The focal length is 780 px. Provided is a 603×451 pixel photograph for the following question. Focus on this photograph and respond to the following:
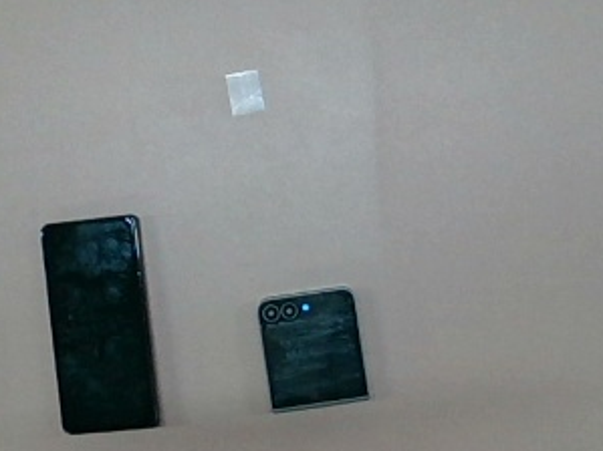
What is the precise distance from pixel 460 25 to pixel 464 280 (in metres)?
0.183

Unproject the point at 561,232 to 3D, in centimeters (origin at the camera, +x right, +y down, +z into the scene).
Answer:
(18.7, 0.6, 57.2)

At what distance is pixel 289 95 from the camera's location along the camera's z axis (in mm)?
571

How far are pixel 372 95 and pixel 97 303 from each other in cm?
24.9

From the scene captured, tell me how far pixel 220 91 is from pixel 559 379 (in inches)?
12.72

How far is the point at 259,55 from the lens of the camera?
571 mm

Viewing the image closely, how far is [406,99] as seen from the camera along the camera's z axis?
1.875 ft

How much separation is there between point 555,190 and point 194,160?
26.1 cm

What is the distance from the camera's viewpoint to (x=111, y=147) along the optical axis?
1.872 feet

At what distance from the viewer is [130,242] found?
56.3 cm

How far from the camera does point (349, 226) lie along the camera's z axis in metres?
0.571

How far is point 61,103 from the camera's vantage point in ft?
1.870

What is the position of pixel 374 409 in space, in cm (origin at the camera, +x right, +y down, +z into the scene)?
(5.3, 13.6, 56.9)

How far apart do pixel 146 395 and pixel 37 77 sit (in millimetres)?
245

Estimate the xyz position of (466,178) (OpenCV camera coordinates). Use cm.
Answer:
(11.8, -3.3, 57.2)

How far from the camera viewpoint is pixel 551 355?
570 mm

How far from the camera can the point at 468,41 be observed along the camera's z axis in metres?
0.572

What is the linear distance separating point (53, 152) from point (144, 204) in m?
0.077
